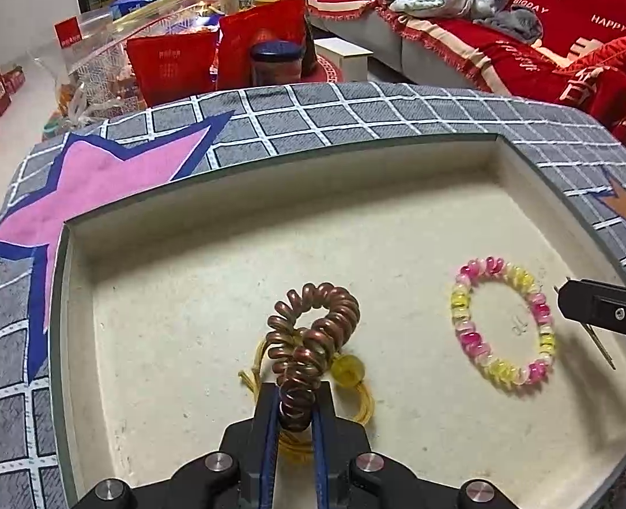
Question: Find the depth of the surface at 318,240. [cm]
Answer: approximately 18.8cm

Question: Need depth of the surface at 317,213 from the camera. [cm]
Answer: approximately 20.0cm

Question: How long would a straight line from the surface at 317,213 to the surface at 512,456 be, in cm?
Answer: approximately 16.0cm

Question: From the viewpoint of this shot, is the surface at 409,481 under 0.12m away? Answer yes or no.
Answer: yes

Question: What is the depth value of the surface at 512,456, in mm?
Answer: approximately 119mm

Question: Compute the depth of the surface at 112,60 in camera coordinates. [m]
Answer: approximately 0.505m

